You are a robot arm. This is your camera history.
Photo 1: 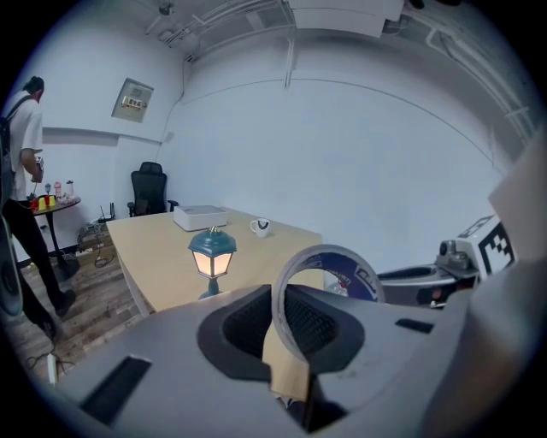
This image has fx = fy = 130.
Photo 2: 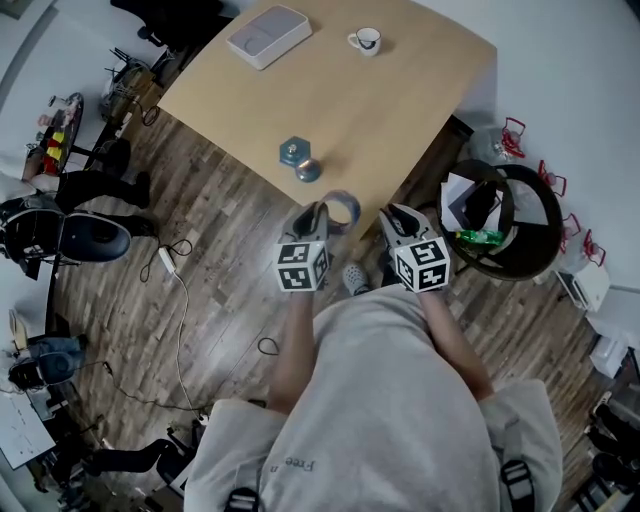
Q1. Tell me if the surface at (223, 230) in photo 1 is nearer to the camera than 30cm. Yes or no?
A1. no

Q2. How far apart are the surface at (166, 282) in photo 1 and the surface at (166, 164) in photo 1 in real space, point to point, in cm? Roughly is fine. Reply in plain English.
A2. The direct distance between the surface at (166, 282) in photo 1 and the surface at (166, 164) in photo 1 works out to 212cm.

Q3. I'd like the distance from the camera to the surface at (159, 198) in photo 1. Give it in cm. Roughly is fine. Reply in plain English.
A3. The camera sees the surface at (159, 198) in photo 1 at a depth of 152cm.

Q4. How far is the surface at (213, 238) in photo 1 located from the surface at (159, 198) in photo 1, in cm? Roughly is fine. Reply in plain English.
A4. Measured in 3D, the distance from the surface at (213, 238) in photo 1 to the surface at (159, 198) in photo 1 is 212cm.

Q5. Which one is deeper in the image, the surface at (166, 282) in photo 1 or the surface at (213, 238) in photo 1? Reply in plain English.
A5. Of the surface at (213, 238) in photo 1 and the surface at (166, 282) in photo 1, the camera is farther from the surface at (166, 282) in photo 1.

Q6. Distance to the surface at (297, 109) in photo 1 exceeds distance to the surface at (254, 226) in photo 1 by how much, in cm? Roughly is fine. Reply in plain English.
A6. The depth gap between the surface at (254, 226) in photo 1 and the farther surface at (297, 109) in photo 1 is 19cm.

